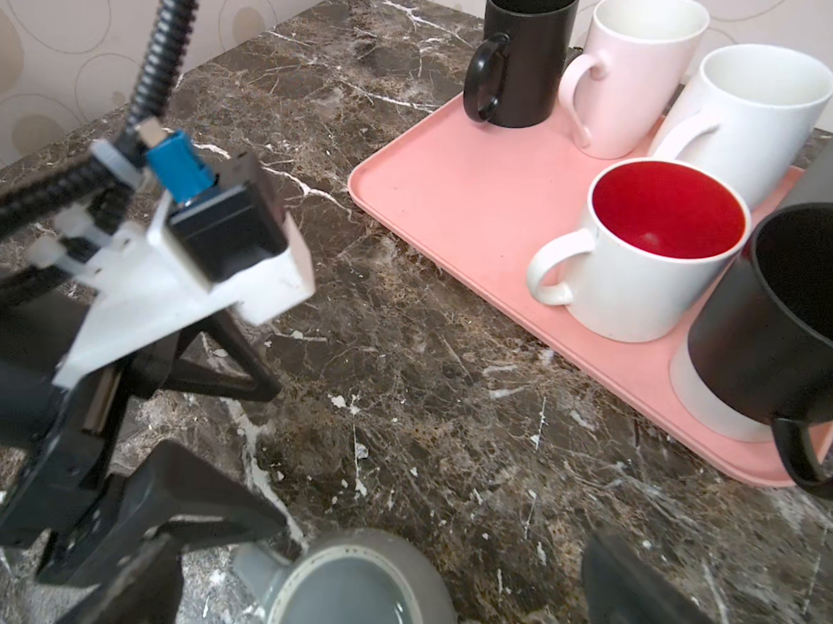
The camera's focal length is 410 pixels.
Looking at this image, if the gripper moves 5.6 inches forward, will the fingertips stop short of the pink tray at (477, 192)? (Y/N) Y.
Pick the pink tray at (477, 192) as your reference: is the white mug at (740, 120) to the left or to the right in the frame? Right.
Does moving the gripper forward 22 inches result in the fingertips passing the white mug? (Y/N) Y.
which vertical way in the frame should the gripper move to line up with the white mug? Up.
